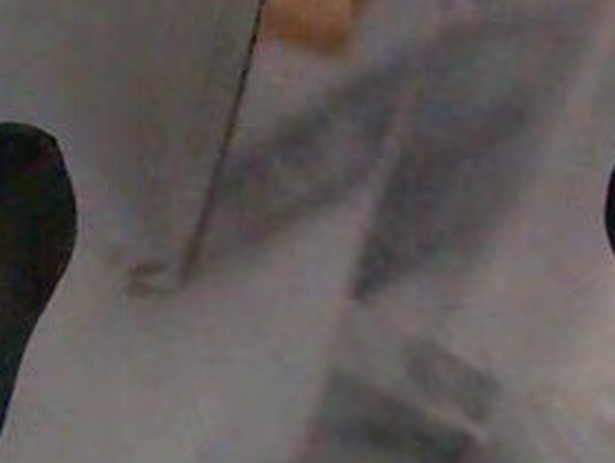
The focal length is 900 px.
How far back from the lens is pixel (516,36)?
0.761 m
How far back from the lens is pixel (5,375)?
0.092 m
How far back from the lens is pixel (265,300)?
0.699 m
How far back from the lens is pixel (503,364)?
0.694 m
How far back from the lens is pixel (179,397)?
0.680 m
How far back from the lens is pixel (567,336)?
0.700 m
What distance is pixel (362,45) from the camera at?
0.755 m
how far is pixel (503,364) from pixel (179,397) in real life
0.243 m
